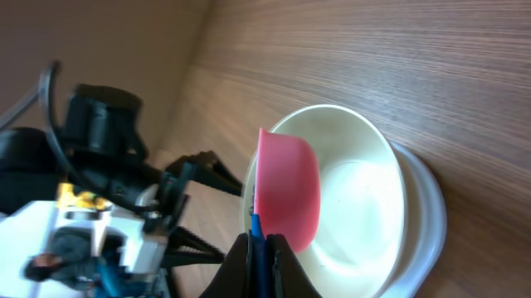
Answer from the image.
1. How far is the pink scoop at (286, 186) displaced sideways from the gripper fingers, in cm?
right: 1 cm
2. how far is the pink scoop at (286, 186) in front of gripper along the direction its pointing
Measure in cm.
around 4 cm
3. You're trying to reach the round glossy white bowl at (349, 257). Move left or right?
right
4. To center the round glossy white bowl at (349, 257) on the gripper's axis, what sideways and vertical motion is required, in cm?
right: 8 cm / down: 12 cm
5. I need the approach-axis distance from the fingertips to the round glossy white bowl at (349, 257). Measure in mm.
around 108 mm
